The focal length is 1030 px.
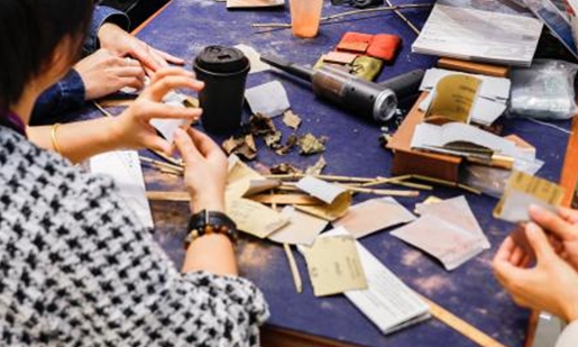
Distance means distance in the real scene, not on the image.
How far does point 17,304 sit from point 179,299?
200 mm

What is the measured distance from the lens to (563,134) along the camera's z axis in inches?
79.0

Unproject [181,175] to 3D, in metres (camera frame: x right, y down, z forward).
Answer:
(-0.19, 0.00, 1.84)

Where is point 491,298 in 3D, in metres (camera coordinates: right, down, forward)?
(0.31, 0.19, 1.57)

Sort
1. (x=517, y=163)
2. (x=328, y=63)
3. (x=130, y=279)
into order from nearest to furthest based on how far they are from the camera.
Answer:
(x=130, y=279) → (x=517, y=163) → (x=328, y=63)

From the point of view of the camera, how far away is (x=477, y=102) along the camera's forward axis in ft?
6.58

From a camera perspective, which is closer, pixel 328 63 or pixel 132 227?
pixel 132 227

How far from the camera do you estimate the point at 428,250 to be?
166 centimetres

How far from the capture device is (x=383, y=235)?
171cm

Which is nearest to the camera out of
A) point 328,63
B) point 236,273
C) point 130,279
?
point 130,279

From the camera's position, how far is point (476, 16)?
93.7 inches

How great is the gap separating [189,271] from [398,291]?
32 centimetres

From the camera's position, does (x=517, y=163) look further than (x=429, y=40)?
No

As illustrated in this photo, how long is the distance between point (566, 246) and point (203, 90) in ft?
2.44

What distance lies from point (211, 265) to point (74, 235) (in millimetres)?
298

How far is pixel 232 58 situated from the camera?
193cm

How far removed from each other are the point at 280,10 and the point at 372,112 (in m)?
0.60

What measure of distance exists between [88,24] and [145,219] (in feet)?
1.33

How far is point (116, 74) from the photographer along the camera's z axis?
2079mm

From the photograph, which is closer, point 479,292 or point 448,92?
point 479,292

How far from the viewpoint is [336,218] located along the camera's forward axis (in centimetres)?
173

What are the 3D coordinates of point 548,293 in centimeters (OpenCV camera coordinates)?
(36, 17, 145)

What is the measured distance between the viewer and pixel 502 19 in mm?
2359
